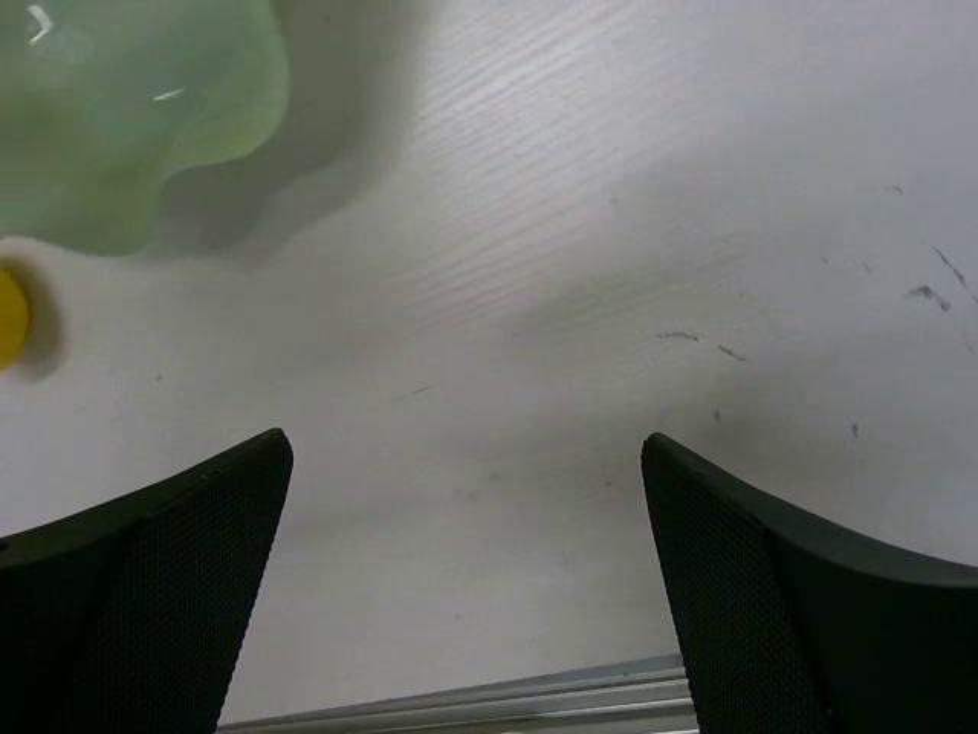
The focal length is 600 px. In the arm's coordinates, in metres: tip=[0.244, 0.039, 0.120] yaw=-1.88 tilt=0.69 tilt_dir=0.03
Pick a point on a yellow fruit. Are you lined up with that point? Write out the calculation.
Yellow fruit: at (16, 317)
Spot straight below the gripper: (545, 352)
Offset right in the image ≈ -0.271 m
Offset up in the image ≈ 0.005 m
Image right, in the arm's axes = (cos(yaw), sin(yaw)) = (cos(-1.88), sin(-1.88)) = (-0.304, -0.953)
Image up, in the arm's axes = (-sin(yaw), cos(yaw)) = (0.953, -0.304)
Move = offset right × image right + offset up × image up = -0.271 × (-0.304, -0.953) + 0.005 × (0.953, -0.304) = (0.087, 0.257) m
Target = tip + move = (0.244, 0.039) + (0.087, 0.257) = (0.331, 0.296) m
Length of the move = √(0.087² + 0.257²) = 0.271 m
Lined up (within 0.02 m)? 0.271 ≥ 0.02, so no
